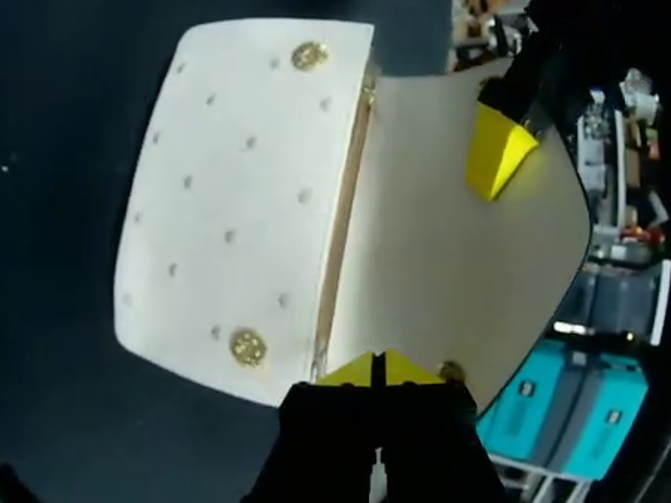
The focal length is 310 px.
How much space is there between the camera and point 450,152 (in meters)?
0.147

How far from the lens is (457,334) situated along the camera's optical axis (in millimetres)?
136

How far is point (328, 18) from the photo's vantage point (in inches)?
11.25

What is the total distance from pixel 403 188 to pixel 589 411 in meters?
0.904

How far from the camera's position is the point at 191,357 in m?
0.150

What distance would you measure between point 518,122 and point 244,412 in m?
0.338

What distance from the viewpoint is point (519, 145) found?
108 millimetres

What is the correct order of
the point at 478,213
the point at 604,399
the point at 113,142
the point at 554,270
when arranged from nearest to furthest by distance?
the point at 554,270 → the point at 478,213 → the point at 113,142 → the point at 604,399

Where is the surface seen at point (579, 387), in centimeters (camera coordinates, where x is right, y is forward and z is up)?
(64.0, 60.7, -38.9)

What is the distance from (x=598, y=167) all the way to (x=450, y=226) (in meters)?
2.655

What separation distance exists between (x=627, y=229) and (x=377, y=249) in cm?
261.9

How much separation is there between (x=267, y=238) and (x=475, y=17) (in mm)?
3307

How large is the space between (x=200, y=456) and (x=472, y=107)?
0.370 metres

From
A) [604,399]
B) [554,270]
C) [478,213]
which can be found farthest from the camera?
[604,399]

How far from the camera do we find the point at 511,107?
101 millimetres

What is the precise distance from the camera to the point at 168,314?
5.99 inches

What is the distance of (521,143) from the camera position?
10.7cm

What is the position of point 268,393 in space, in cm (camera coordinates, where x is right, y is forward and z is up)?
(-3.4, 14.2, -6.9)

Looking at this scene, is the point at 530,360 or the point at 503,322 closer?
the point at 503,322

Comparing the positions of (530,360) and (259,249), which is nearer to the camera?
(259,249)

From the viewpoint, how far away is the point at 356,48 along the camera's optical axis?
0.140 m

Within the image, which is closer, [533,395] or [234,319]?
[234,319]

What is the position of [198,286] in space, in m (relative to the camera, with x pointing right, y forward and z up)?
(-0.070, 0.149, -0.018)
